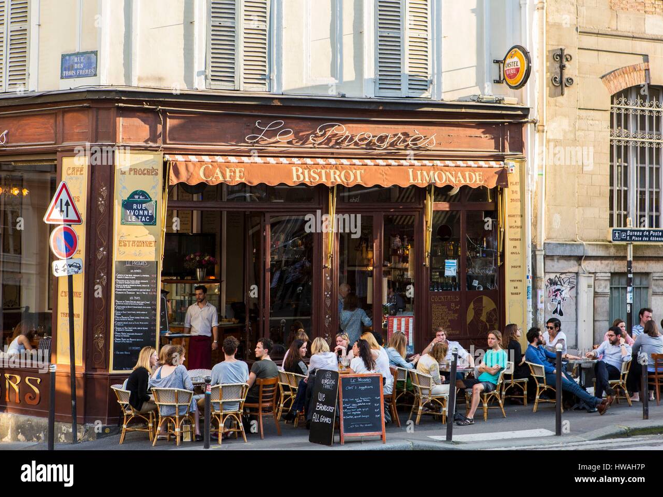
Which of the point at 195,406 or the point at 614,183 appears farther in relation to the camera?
the point at 614,183

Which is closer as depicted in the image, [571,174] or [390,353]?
[390,353]

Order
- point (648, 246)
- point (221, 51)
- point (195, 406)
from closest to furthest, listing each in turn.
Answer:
point (195, 406) < point (221, 51) < point (648, 246)

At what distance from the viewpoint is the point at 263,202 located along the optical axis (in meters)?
14.0

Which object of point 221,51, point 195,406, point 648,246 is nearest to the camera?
point 195,406

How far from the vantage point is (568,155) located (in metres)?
15.4

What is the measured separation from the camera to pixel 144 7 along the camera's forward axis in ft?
43.1

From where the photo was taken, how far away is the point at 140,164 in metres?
12.9

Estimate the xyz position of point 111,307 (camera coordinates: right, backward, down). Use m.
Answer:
(-3.42, -12.67, 0.92)

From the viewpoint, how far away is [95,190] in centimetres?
1271

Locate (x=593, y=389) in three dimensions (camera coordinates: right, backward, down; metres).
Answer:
(4.85, -15.06, 2.61)

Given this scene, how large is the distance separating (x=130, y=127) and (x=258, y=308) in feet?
12.5

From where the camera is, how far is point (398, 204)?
1437 cm

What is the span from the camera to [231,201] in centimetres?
1387

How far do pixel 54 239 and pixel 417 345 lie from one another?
21.3 feet

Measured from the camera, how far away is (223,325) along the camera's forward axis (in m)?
15.1

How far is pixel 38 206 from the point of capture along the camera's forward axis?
1436 cm

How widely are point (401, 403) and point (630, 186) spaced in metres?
6.81

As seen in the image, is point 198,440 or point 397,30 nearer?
point 198,440

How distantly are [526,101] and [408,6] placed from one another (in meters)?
2.76

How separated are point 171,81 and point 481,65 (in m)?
5.51
